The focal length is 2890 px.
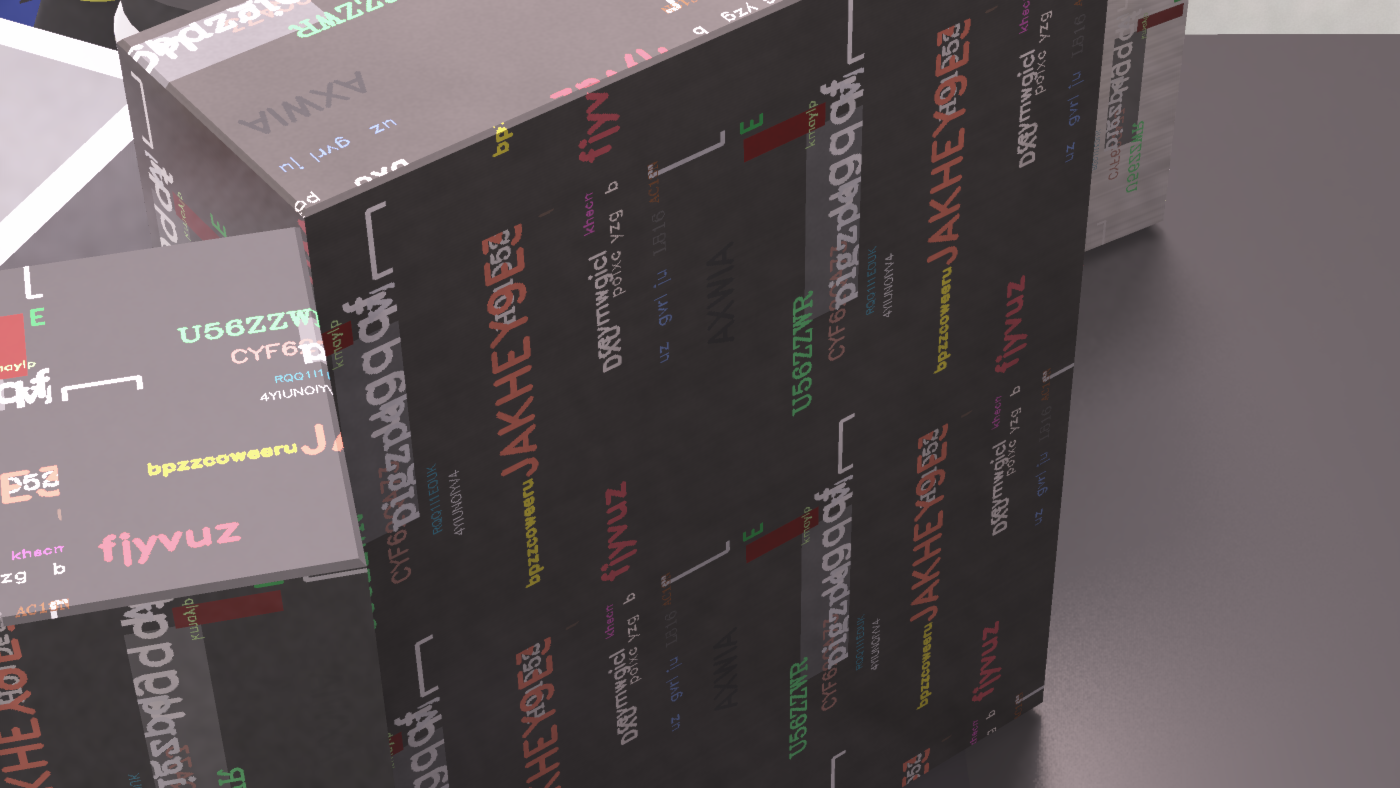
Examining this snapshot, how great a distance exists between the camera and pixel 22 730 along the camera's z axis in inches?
13.96

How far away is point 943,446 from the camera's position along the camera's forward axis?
538 millimetres

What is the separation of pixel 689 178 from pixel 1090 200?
0.281 metres

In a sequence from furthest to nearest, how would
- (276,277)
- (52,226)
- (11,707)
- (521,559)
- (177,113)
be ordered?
(52,226) > (521,559) > (177,113) > (276,277) > (11,707)

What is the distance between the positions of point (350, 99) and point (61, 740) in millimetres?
115

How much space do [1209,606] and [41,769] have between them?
0.338 meters

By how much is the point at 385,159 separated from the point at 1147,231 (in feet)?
1.175

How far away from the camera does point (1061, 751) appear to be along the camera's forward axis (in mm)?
605

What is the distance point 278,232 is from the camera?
39.8 cm

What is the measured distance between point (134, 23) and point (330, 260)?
0.201 m

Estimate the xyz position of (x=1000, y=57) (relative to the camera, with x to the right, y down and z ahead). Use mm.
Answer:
(51, -57, 486)

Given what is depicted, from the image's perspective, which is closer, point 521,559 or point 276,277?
point 276,277

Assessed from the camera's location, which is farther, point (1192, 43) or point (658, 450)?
point (1192, 43)

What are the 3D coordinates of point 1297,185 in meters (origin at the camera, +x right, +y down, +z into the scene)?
(0.155, -0.054, 0.751)

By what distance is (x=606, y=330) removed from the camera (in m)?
0.461

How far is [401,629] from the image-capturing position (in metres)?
0.469

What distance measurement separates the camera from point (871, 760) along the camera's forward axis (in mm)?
582

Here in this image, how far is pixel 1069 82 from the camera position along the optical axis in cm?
50.2

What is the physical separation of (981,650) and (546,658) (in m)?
0.122

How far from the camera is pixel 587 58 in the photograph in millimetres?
435

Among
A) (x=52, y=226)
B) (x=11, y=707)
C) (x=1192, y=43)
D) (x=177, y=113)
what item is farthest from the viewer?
(x=1192, y=43)

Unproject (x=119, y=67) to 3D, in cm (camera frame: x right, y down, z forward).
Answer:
(-11.8, -6.6, 58.6)
